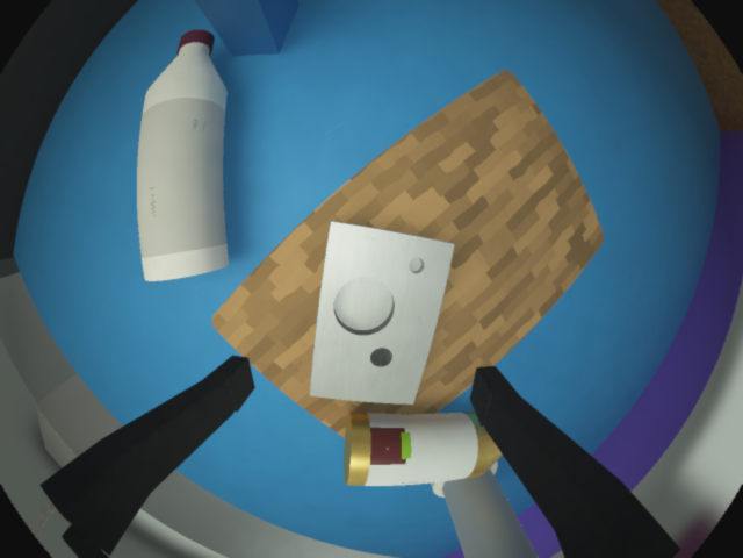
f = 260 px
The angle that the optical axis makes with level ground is 77 deg.
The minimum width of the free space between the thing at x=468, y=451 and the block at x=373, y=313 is 0.021 metres.
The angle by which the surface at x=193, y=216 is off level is 49 deg.
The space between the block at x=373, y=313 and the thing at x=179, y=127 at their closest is 0.068 metres.
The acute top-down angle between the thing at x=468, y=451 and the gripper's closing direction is 8 deg.
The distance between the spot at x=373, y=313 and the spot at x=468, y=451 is 0.146 metres.
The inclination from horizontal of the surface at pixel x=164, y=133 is 14 deg.
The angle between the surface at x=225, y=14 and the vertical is 0 deg.
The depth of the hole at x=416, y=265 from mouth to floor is 0.007 metres.
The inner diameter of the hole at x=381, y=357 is 0.016 metres.
